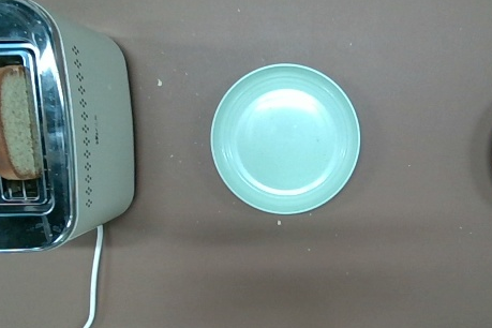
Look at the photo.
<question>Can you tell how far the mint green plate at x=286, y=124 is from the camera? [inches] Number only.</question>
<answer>22.2</answer>
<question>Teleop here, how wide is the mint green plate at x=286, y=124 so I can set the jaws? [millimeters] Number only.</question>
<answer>197</answer>
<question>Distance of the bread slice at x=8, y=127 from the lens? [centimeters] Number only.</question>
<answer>36.5</answer>
